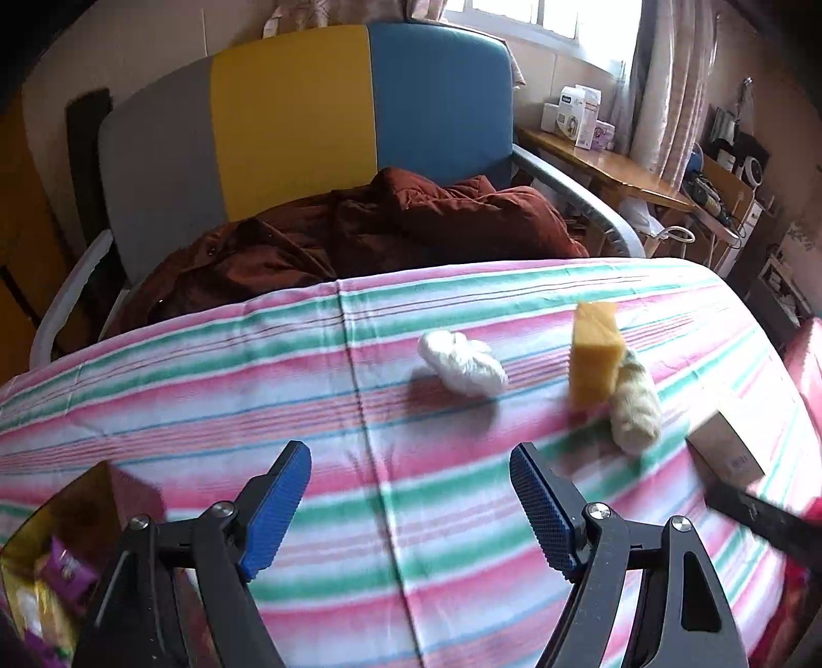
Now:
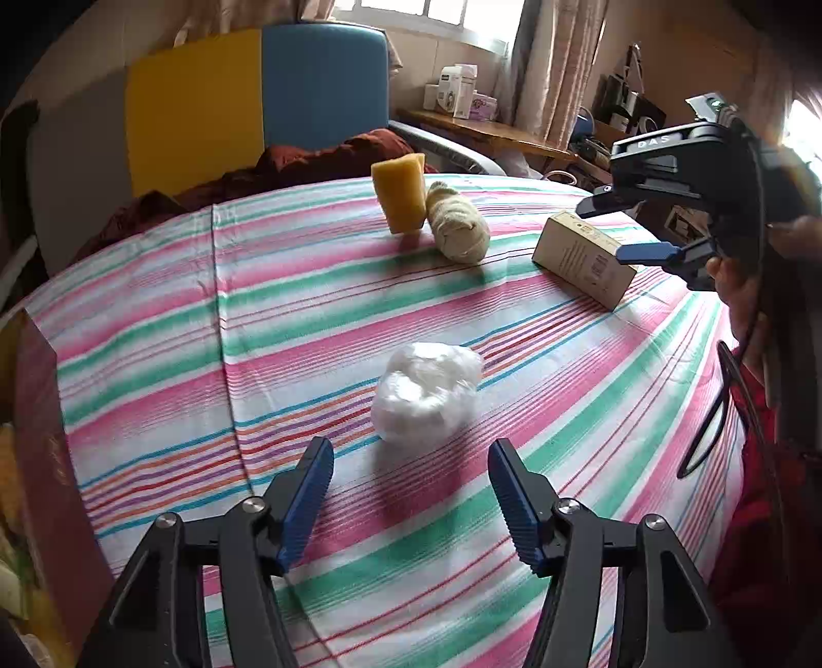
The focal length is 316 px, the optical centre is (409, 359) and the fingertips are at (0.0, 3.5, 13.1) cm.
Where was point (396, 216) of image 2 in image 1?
[581, 389]
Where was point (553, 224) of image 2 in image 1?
[719, 418]
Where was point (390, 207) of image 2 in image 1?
[578, 380]
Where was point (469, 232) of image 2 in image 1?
[650, 438]
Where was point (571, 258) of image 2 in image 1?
[721, 448]
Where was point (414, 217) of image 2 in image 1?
[598, 397]
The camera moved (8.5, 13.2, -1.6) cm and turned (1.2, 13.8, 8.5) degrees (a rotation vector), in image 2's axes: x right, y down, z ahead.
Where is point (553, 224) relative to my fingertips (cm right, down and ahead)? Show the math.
In image 1: (719, 418)
Lens distortion: too large to triangulate
Depth by eye ≈ 24.7 cm
Right of the camera ≈ 13.1 cm
Down from the camera ≈ -12.3 cm
From the fingertips = (right, down, depth) - fingertips = (13.1, -12.3, 24.7) - (0.0, 3.5, 13.1) = (13.1, -15.8, 11.6) cm
Between the fingers? no
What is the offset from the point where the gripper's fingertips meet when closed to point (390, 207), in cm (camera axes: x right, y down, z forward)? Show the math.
In image 1: (578, 380)
Lens distortion: too large to triangulate
Depth by eye ≈ 23.5 cm
Right of the camera ≈ -1.5 cm
Down from the camera ≈ -12.3 cm
From the fingertips = (right, down, depth) - fingertips = (-1.5, -12.3, 23.5) - (0.0, 3.5, 13.1) = (-1.5, -15.8, 10.4) cm
Between the fingers? no
